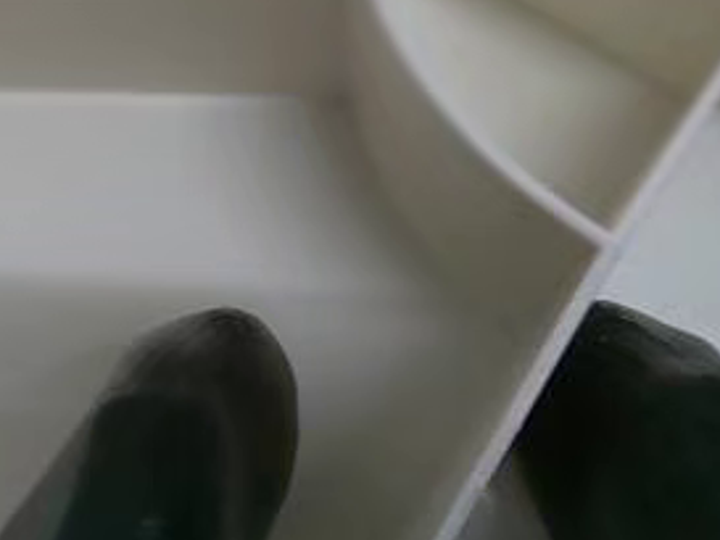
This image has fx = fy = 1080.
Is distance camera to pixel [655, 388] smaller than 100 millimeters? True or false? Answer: True.
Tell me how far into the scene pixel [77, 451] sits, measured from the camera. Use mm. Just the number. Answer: 71
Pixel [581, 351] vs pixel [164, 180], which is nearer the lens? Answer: pixel [581, 351]
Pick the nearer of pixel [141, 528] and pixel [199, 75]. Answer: pixel [141, 528]
